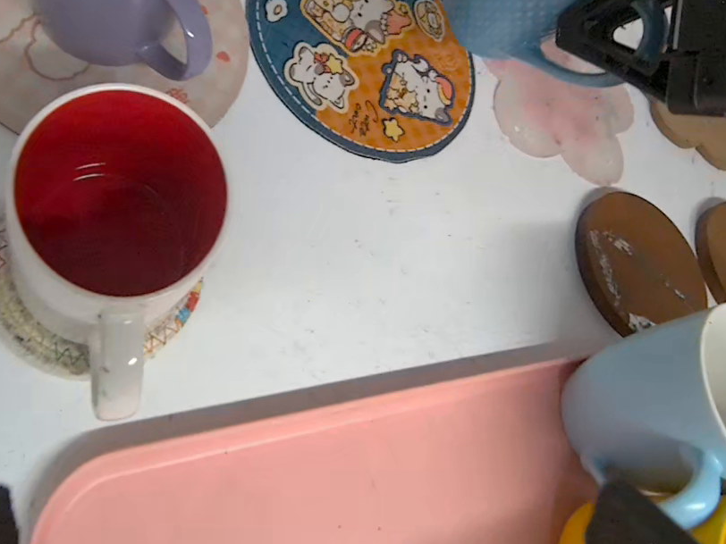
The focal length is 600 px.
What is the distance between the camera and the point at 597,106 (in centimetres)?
50.8

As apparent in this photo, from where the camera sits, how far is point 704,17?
205mm

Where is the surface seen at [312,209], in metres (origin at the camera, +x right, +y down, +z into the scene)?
(-0.032, -0.037, 0.357)

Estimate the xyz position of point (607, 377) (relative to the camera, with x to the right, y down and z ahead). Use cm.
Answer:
(13.0, 4.9, 35.8)

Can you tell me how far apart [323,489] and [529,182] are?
0.252 m

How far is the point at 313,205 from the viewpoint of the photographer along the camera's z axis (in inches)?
14.08

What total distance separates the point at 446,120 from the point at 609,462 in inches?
8.53

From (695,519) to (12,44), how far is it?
38.9 centimetres

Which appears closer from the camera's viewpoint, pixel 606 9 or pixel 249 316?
pixel 606 9

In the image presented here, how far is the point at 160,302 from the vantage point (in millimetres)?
217

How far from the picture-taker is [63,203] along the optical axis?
27.3 cm

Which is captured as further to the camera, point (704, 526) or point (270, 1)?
point (270, 1)

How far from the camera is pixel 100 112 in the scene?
0.234 m

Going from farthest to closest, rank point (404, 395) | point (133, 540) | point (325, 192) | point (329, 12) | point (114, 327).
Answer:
point (329, 12) → point (325, 192) → point (404, 395) → point (133, 540) → point (114, 327)

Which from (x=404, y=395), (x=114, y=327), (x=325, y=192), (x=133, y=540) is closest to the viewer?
(x=114, y=327)

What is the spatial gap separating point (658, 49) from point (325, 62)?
204 millimetres

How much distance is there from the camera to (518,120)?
460mm

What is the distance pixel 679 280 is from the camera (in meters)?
0.473

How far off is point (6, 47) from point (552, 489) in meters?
0.378

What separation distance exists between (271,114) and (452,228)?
13.7 cm

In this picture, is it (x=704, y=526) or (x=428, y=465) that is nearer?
(x=704, y=526)

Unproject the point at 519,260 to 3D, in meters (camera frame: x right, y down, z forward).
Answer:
(0.101, -0.011, 0.421)

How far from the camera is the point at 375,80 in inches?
15.97
